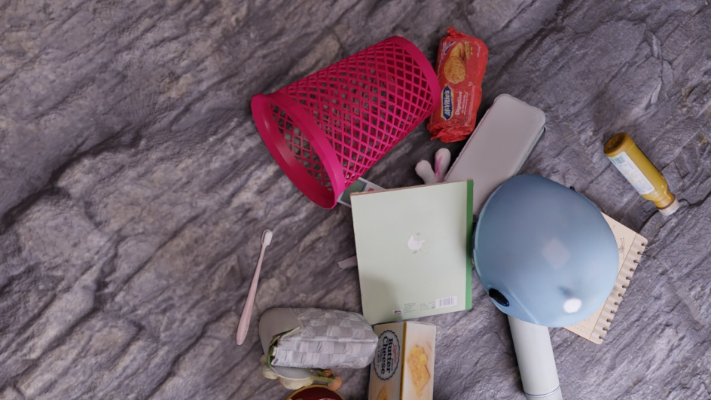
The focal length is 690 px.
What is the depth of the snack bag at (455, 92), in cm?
109.7
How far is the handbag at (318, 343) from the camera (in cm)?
105.0
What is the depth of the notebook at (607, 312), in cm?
128.8
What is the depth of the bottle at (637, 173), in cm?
128.2
